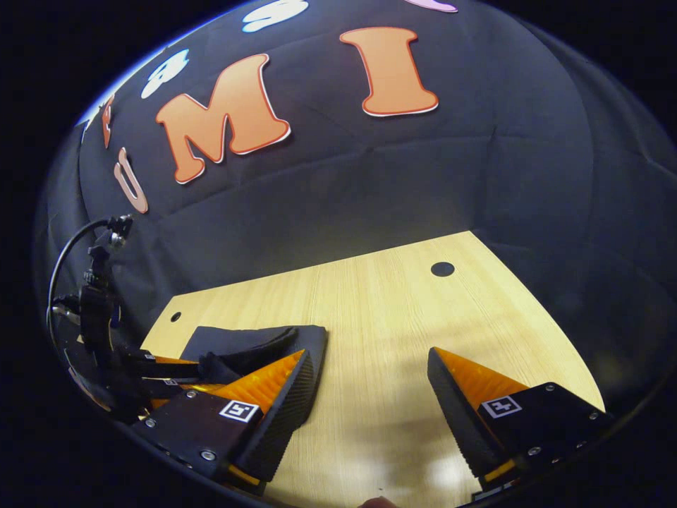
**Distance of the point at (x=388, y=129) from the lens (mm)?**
It's about 401 millimetres away.

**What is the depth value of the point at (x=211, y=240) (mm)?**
The camera is 610 millimetres from the point at (x=211, y=240).

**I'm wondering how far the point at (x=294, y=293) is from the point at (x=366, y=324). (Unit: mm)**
Around 233 millimetres.

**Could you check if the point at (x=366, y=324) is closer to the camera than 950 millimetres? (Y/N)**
Y

